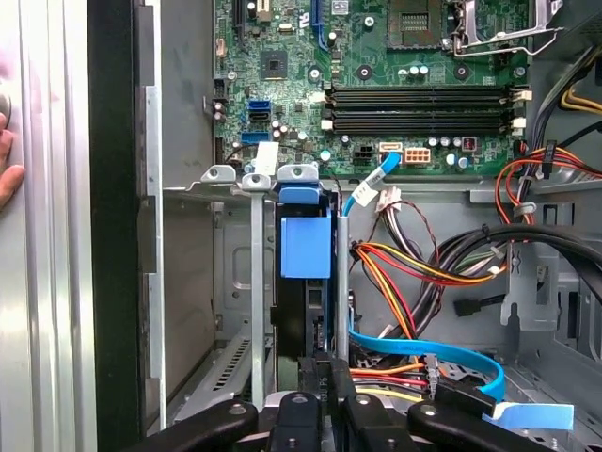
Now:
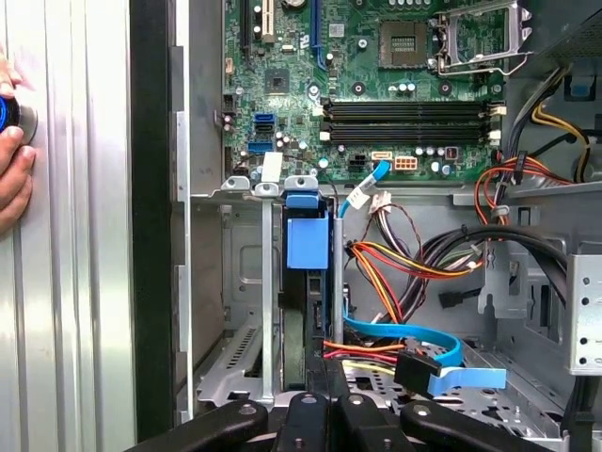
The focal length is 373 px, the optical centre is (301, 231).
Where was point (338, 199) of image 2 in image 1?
[342, 195]
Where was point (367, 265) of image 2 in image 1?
[375, 269]
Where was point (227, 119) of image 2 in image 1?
[217, 106]
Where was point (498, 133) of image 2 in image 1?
[522, 120]
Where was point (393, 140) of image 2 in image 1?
[403, 130]
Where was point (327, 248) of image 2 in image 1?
[330, 251]
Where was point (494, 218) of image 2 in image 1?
[517, 217]
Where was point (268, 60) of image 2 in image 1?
[264, 41]
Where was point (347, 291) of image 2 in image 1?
[352, 298]
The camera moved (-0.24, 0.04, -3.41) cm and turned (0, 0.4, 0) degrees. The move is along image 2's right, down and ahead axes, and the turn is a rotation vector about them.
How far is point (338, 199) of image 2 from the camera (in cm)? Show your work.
Match in image 1: (342, 195)
Lens distortion: small
Corrected for the turn = (342, 195) rotated by (0, -0.4, 0) degrees = (339, 195)
Disparity in y = 195 - 199 = -4 px, too small to triangulate
Estimated depth ≈ 34.5 cm
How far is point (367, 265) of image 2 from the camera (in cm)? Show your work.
Match in image 1: (375, 269)
Lens distortion: small
Corrected for the turn = (375, 269) rotated by (0, -0.4, 0) degrees = (372, 269)
Disparity in x = 372 - 367 = 5 px, too small to triangulate
Estimated depth ≈ 28.5 cm
